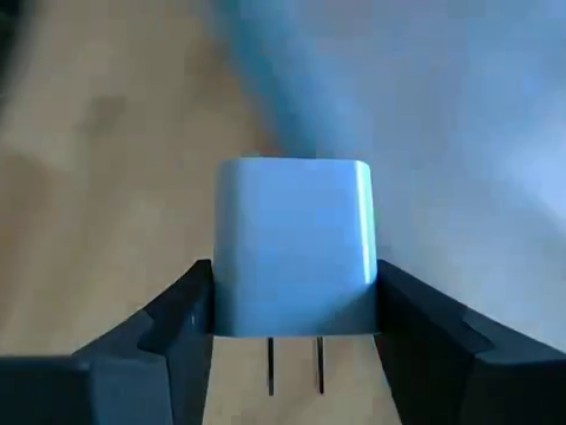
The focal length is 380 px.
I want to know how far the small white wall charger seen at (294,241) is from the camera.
9.0 centimeters
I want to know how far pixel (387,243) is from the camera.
20.8 centimeters
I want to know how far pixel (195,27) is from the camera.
19.8 centimeters
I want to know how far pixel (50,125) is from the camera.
21.0 centimeters
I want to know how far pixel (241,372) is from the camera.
22.4 centimeters
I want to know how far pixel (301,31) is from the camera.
19.5 centimeters
